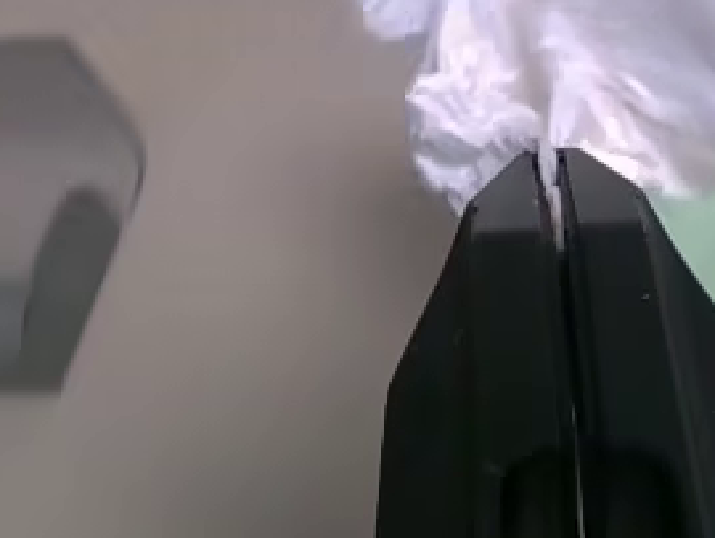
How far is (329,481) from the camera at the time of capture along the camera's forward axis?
0.249 metres

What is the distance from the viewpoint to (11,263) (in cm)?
31.4

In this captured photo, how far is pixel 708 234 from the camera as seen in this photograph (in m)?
0.248

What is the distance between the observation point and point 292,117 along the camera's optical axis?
328 millimetres

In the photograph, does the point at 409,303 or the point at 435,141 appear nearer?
the point at 435,141

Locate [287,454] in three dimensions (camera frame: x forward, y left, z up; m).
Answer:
(0.257, 0.016, -0.043)

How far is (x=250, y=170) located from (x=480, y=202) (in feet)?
0.684

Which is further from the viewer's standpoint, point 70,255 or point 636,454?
point 70,255

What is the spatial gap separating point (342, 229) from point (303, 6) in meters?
0.106

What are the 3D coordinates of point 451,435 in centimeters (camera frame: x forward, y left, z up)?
(9.1, -0.8, -1.4)

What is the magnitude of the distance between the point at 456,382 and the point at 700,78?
0.076m

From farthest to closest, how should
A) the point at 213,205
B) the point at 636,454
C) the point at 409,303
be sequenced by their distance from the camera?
1. the point at 213,205
2. the point at 409,303
3. the point at 636,454

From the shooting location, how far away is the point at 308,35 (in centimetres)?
35.0

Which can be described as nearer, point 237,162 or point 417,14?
point 417,14

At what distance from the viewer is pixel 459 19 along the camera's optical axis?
14.5cm

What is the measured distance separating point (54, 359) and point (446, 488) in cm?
21.6

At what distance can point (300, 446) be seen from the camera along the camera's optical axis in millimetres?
257

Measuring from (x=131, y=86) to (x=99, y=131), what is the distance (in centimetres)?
2.1

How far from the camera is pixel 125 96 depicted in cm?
35.4

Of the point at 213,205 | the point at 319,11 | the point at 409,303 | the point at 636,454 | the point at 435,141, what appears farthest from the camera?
the point at 319,11

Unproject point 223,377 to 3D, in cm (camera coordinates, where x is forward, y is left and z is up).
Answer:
(27.6, 3.3, -2.7)

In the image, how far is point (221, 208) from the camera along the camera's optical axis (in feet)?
1.026

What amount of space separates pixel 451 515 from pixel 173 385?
202 millimetres
